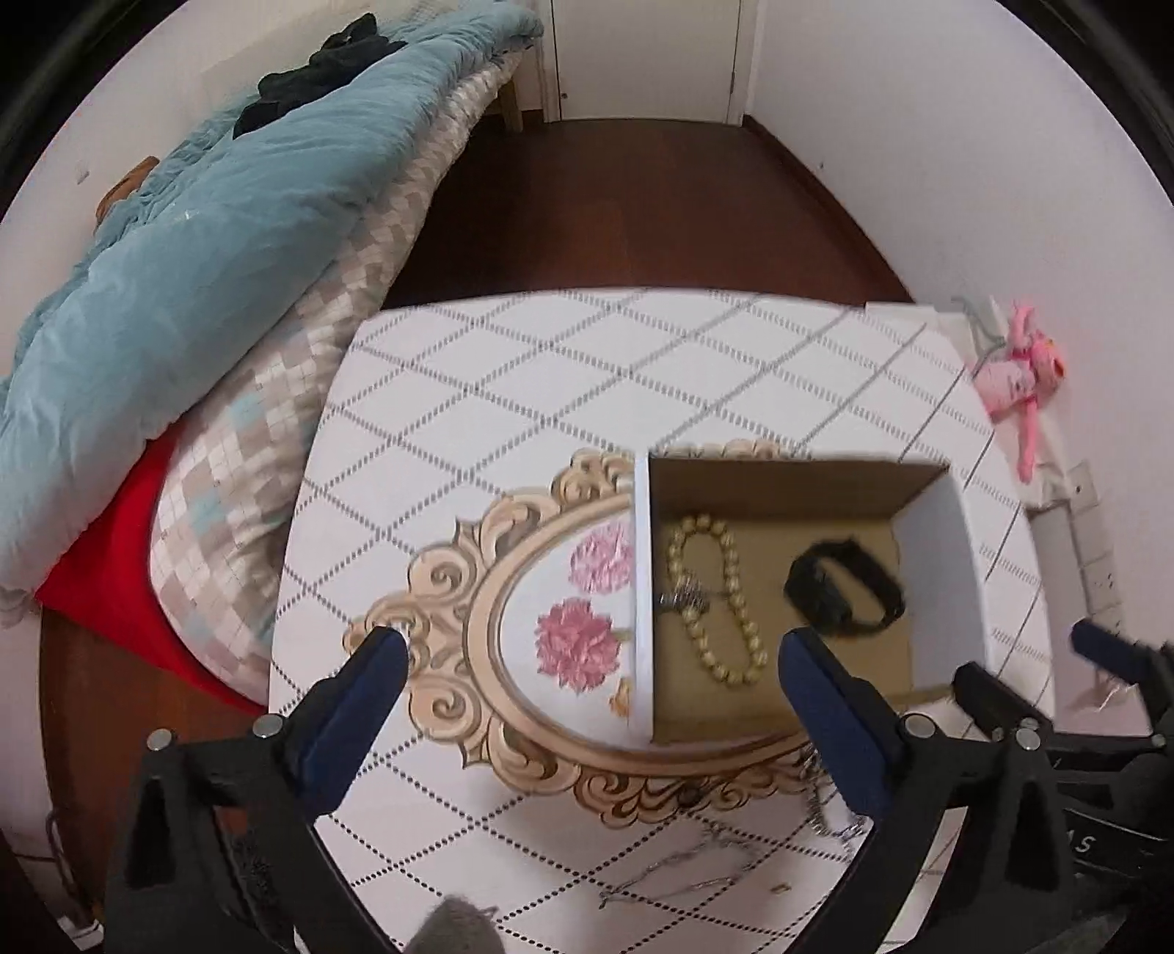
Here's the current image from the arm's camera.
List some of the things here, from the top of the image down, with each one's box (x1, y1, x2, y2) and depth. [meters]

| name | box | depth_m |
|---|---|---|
| white cardboard box | [629, 455, 987, 743] | 0.193 |
| black smart watch | [784, 539, 905, 636] | 0.211 |
| silver chain bracelet | [799, 743, 867, 847] | 0.192 |
| silver chain bracelet | [599, 819, 760, 910] | 0.181 |

